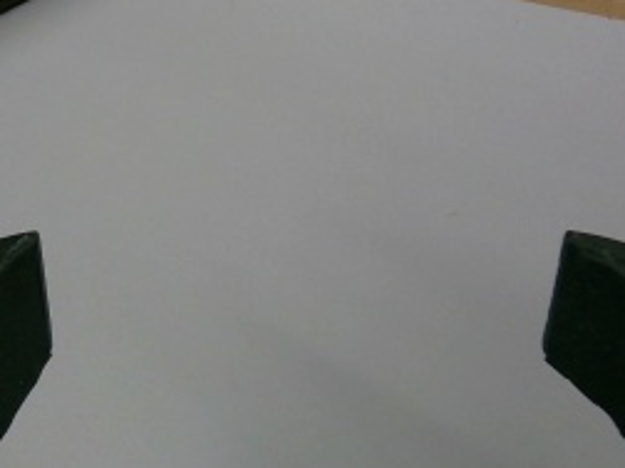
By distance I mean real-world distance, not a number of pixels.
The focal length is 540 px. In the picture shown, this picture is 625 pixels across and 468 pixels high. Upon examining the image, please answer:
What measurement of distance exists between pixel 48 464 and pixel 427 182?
204 mm

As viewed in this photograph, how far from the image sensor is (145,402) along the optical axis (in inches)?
7.65

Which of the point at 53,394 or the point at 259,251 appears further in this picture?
the point at 259,251

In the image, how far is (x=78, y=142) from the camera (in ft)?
0.975

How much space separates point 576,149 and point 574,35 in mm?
116

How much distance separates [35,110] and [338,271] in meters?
0.224

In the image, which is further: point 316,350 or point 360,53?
point 360,53

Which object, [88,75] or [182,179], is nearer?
[182,179]

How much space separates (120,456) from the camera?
0.181m

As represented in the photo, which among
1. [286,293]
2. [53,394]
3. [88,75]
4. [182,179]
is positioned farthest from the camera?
[88,75]

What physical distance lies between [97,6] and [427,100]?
282mm

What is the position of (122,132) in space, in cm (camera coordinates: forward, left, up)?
(30.4, 11.1, 6.0)

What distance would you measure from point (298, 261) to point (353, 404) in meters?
0.068

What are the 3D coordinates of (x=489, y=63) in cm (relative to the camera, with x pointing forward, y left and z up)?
(34.3, -10.8, 10.5)

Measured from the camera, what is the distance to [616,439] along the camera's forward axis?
18.9cm

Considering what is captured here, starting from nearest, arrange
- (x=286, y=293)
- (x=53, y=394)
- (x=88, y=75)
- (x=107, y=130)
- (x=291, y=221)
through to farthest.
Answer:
(x=53, y=394)
(x=286, y=293)
(x=291, y=221)
(x=107, y=130)
(x=88, y=75)

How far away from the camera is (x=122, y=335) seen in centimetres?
21.3

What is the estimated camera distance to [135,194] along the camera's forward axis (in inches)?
10.57

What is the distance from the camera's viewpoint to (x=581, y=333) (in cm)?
9.3

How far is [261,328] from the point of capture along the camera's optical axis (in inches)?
8.51

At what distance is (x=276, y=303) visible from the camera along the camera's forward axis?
0.224m

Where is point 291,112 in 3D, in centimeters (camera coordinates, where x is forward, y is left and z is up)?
(31.3, 1.3, 7.1)

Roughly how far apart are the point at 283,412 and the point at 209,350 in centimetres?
3.8
